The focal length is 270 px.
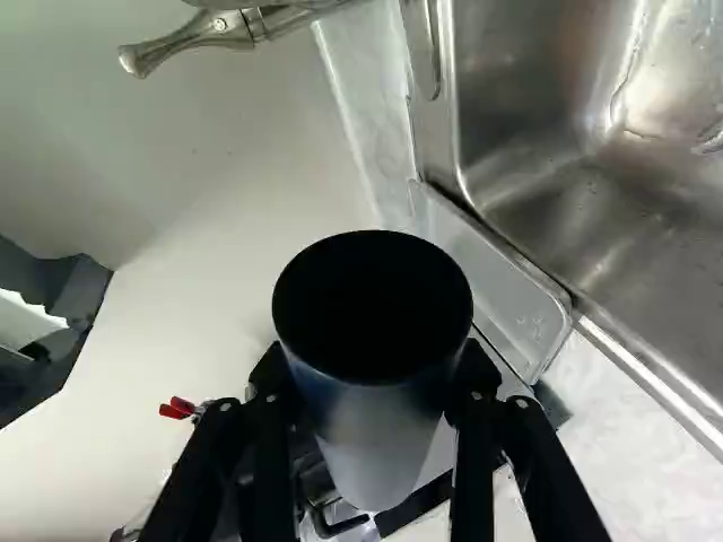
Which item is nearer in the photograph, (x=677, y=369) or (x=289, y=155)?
(x=677, y=369)

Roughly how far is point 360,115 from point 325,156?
0.272 ft

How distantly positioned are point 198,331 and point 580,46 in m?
0.760

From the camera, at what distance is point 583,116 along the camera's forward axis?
0.347 metres

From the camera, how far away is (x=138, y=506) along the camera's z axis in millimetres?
978

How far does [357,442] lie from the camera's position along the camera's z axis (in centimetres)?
11.5

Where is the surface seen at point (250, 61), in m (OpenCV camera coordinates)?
(-0.150, -0.272, 0.328)

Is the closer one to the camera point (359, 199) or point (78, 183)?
point (78, 183)

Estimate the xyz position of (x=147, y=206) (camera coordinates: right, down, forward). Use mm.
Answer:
(-324, -109, 386)

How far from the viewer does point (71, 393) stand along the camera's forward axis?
55.1cm

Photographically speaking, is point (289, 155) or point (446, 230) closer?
point (289, 155)

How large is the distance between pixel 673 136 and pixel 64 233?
2.572 ft

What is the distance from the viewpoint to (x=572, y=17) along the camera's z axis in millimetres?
274

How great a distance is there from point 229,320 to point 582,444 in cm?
66.6

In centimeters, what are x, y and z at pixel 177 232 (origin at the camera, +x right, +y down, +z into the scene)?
(-30.7, -7.9, 42.5)

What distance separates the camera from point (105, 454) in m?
0.718

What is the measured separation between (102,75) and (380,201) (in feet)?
1.280

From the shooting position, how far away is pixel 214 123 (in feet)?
1.164

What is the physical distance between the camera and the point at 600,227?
0.305 meters

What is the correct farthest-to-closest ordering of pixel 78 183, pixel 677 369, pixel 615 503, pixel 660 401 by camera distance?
pixel 615 503 → pixel 78 183 → pixel 660 401 → pixel 677 369

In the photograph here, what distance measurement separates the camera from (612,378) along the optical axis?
279 millimetres

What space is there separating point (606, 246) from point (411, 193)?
11.35 inches

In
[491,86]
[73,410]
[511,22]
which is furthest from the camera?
[73,410]
